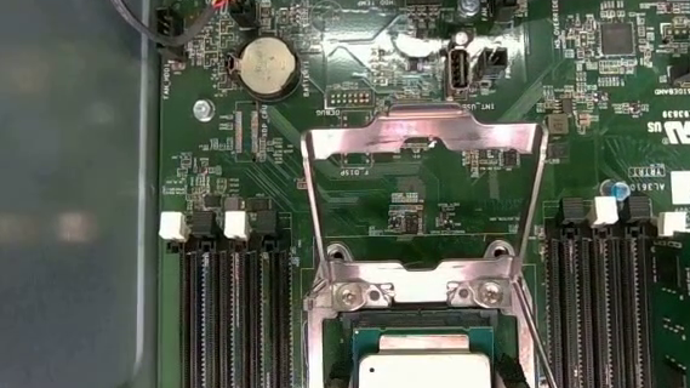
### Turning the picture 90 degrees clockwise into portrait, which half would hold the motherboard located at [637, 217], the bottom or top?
bottom

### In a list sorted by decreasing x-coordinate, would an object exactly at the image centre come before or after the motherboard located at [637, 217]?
after

